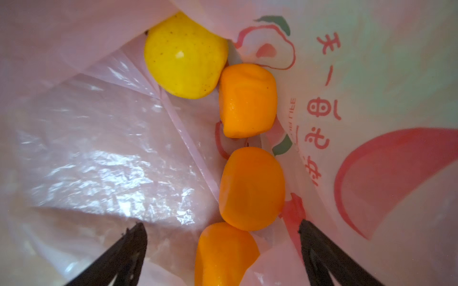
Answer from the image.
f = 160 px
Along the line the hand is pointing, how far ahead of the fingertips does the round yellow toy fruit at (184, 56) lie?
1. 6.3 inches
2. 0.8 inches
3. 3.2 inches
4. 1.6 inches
3
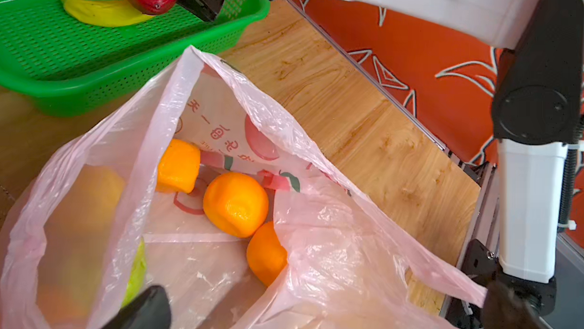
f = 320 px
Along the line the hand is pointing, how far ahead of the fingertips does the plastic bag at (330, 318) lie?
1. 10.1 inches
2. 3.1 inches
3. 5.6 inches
3
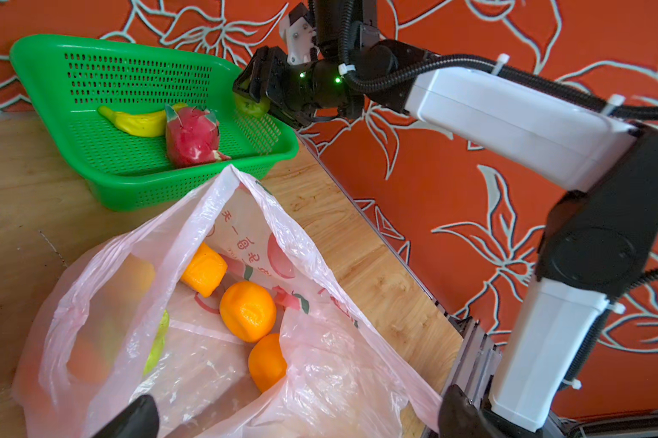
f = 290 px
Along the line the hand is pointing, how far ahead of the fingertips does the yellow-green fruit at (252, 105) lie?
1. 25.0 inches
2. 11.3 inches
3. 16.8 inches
3
